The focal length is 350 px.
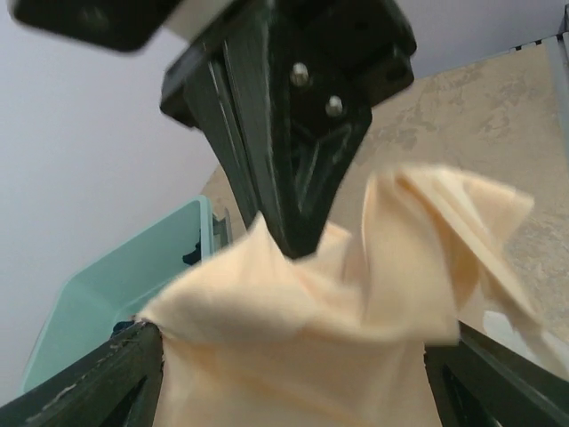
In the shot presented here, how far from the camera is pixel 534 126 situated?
48.2cm

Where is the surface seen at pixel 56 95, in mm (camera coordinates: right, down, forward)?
(-396, -206, 594)

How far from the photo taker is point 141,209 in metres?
0.718

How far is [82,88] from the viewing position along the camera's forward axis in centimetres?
63.1

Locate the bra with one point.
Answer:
(356, 294)

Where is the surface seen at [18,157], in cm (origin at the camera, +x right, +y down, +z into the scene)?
(-42.3, -9.1, 54.3)

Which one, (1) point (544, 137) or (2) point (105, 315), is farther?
(2) point (105, 315)

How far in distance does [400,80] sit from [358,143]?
0.108ft

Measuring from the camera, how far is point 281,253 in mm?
105

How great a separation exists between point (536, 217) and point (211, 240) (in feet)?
1.260

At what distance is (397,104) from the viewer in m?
0.685

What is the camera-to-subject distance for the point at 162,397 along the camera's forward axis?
0.093m

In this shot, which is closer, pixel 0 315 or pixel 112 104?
pixel 0 315

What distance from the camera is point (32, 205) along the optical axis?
555mm

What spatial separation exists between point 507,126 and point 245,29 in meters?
0.522

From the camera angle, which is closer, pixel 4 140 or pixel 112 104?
pixel 4 140

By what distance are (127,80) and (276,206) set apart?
73.5 cm

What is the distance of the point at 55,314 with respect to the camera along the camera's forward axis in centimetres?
50.9
